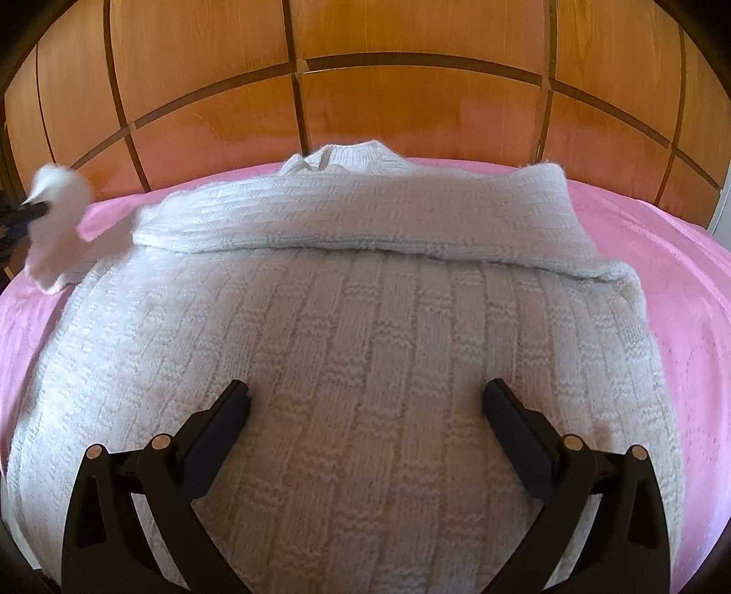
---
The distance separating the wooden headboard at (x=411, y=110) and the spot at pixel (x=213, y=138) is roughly 33 centimetres.
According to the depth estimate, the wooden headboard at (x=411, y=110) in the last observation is 32 centimetres from the camera.
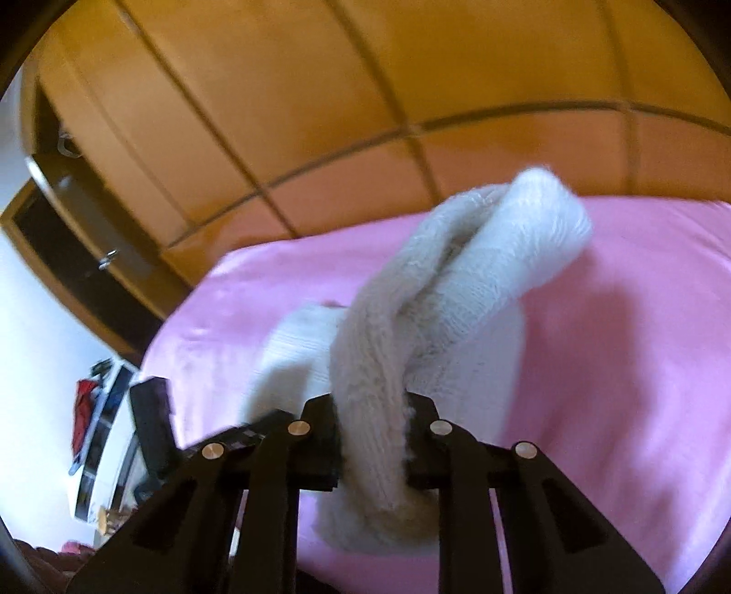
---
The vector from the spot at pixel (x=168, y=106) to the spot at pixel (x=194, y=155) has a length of 15 centimetres.
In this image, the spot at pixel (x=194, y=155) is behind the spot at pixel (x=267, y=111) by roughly 13 centimetres.
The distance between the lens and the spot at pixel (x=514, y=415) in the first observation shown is 8 centimetres.
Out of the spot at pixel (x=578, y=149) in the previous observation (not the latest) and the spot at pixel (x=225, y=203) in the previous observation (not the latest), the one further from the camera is the spot at pixel (x=578, y=149) in the previous observation (not the latest).
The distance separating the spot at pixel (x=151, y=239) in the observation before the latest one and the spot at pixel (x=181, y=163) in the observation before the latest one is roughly 33 centimetres.
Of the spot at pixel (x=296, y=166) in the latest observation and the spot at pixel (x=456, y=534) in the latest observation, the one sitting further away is the spot at pixel (x=296, y=166) in the latest observation.
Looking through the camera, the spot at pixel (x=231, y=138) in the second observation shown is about 46 centimetres away.
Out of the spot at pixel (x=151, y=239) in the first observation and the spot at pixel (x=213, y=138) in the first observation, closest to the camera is the spot at pixel (x=151, y=239) in the first observation.
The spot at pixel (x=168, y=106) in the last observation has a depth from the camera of 40 centimetres.
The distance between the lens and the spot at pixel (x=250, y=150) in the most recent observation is 48 centimetres.
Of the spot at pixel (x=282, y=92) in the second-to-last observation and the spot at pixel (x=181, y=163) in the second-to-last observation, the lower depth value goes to the spot at pixel (x=282, y=92) in the second-to-last observation.
